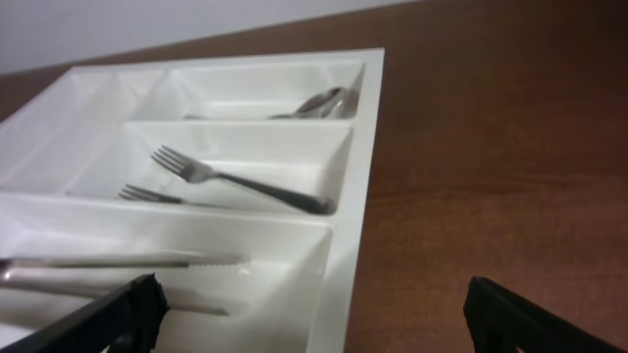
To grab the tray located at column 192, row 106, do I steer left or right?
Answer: left
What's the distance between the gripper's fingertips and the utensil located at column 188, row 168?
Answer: approx. 10.7 inches
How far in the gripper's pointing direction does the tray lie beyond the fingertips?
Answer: approx. 13.4 inches
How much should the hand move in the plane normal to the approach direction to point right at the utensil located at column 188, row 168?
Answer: 5.1 inches left and 2.3 inches down
